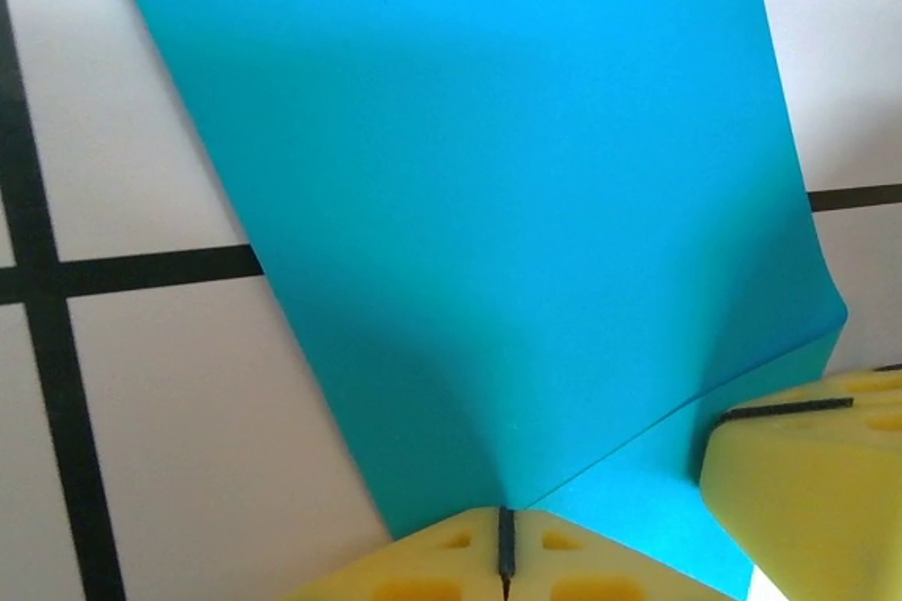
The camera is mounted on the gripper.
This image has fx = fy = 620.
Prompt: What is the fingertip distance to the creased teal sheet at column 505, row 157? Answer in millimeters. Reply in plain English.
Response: That's about 57 millimeters.

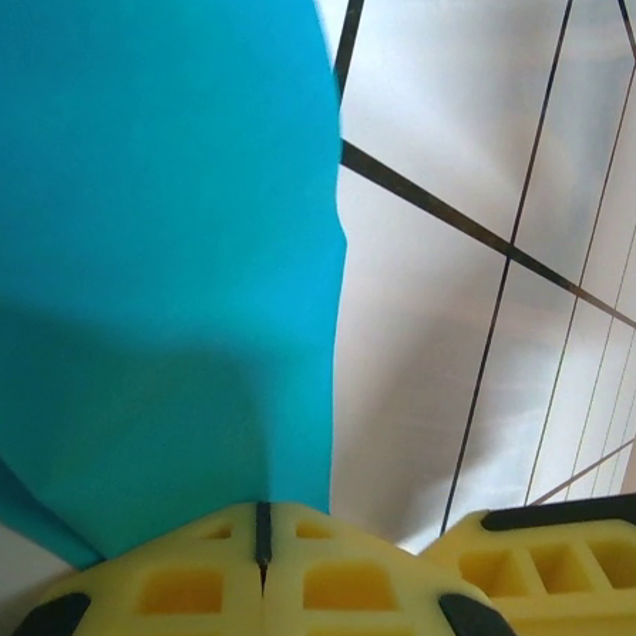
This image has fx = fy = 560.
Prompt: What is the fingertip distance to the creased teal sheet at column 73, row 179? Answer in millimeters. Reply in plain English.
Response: That's about 64 millimeters.

